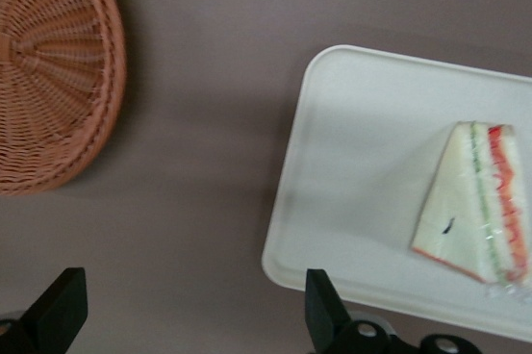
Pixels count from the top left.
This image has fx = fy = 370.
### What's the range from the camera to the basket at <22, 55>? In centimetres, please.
37.6 cm

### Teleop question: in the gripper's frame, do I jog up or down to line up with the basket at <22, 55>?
up

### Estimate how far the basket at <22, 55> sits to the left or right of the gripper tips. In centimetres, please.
19.3 cm to the left

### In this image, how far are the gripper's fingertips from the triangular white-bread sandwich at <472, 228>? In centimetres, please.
26.9 cm

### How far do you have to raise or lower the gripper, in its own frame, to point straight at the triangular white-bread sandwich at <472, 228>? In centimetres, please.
3.6 cm down

